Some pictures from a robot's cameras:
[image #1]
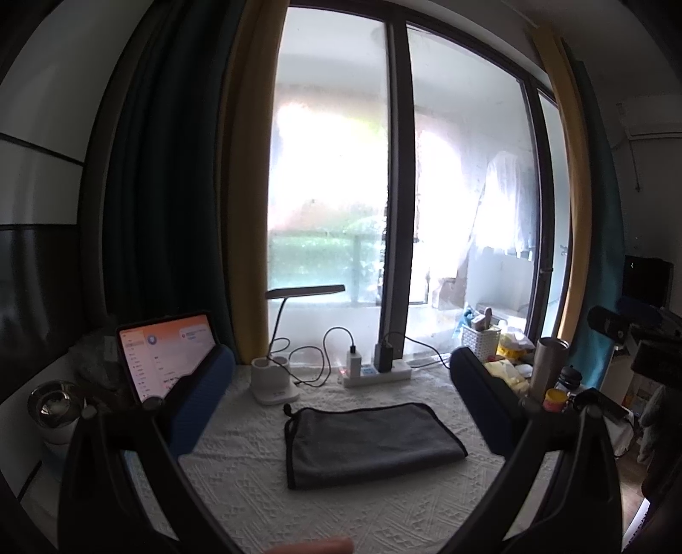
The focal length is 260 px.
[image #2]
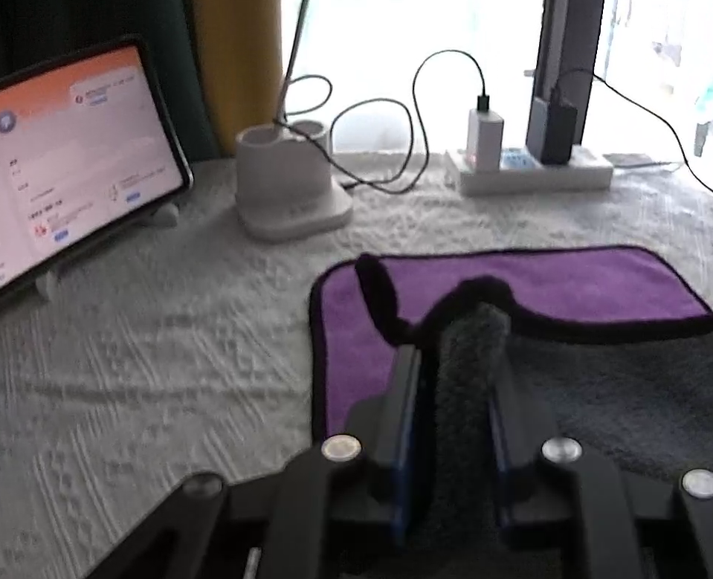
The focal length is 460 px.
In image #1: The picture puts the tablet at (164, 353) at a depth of 444 mm.
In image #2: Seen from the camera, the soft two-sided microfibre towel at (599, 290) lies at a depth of 316 mm.
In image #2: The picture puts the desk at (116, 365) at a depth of 279 mm.
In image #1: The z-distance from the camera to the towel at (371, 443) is 395 mm.
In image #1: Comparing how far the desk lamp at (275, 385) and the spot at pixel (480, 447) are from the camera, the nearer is the spot at pixel (480, 447).
